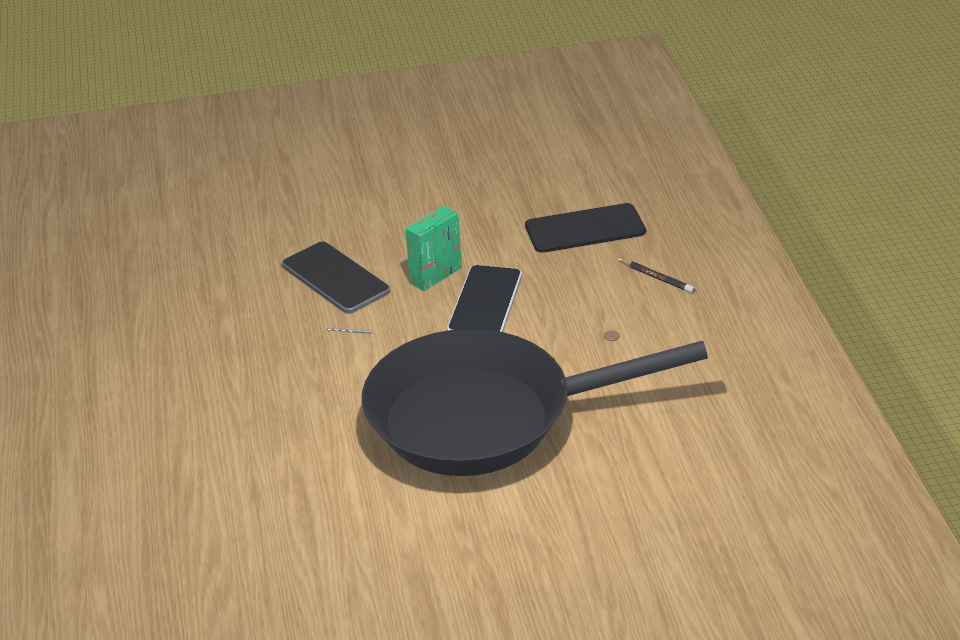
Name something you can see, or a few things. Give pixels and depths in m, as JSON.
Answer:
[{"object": "box", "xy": [433, 248], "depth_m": 2.301}, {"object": "phone", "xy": [485, 298], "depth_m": 2.292}]

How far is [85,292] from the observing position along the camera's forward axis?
2.36m

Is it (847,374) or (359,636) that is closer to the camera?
(359,636)

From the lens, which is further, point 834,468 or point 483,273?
point 483,273

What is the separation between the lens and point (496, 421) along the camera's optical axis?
82.88 inches

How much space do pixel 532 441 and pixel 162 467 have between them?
0.43 m

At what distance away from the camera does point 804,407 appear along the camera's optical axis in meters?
2.11

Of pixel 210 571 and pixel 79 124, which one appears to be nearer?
pixel 210 571

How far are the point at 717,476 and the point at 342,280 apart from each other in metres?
0.59

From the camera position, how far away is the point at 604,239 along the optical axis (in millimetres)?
2389

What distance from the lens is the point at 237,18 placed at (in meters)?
4.50

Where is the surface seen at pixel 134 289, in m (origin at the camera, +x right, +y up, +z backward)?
(-0.453, 0.040, -2.357)

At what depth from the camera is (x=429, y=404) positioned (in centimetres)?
213.5

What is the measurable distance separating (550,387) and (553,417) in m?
0.06

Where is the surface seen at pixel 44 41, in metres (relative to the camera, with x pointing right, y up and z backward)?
(-1.080, 0.691, -4.454)

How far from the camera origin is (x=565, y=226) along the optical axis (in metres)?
2.41

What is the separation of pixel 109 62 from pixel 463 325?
236.5 centimetres

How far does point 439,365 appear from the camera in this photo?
2181 millimetres
